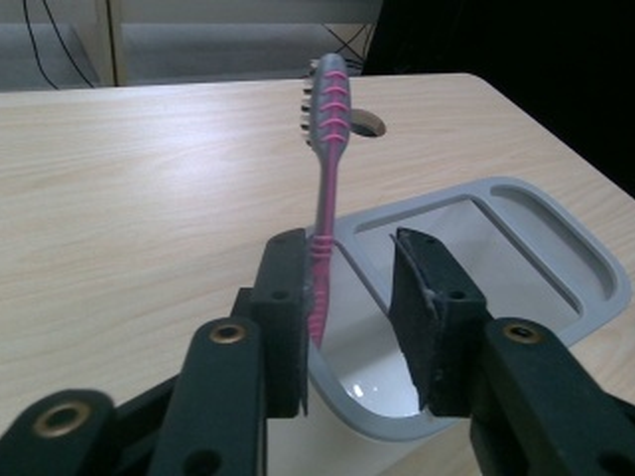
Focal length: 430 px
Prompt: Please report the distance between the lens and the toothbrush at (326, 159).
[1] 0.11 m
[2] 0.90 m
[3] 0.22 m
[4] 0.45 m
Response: 1

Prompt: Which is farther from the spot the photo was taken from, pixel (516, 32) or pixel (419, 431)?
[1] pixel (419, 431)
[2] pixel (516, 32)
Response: 2

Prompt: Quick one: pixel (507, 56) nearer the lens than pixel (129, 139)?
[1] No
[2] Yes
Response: 1

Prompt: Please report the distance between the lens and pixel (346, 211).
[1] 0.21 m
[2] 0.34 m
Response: 2

